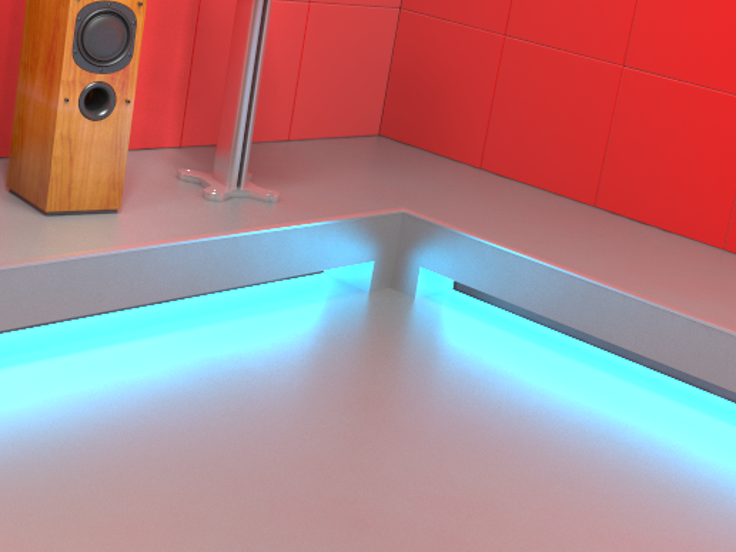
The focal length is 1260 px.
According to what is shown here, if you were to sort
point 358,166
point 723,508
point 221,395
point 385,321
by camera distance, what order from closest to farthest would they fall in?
point 723,508
point 221,395
point 385,321
point 358,166

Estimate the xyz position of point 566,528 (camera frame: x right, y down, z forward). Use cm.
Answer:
(41, 52, 260)

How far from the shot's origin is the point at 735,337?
320cm

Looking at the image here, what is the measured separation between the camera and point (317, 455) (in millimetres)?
2757

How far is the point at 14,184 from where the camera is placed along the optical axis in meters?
3.35

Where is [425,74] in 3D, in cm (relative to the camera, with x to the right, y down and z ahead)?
(22, -76, 474)

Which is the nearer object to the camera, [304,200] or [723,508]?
[723,508]

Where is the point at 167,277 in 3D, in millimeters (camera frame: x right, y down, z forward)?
(-492, 1, 3212)

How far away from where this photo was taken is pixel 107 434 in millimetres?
2713

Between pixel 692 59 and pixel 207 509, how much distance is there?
2.35 meters

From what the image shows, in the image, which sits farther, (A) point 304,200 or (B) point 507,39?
(B) point 507,39

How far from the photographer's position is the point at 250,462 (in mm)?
2681

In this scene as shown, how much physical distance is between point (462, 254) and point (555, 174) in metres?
0.84

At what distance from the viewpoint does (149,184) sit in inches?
145

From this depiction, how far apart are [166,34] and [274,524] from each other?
2.01 metres

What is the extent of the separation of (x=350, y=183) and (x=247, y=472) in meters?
1.62

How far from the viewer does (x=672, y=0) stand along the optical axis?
13.2ft

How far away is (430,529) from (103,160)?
1350 millimetres

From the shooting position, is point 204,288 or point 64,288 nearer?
point 64,288

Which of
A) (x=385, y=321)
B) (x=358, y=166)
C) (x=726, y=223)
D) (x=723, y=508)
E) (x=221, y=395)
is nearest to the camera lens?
(x=723, y=508)

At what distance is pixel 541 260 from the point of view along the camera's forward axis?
3.56m

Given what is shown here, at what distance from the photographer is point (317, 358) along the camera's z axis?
329 centimetres

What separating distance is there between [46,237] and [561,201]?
6.25 feet
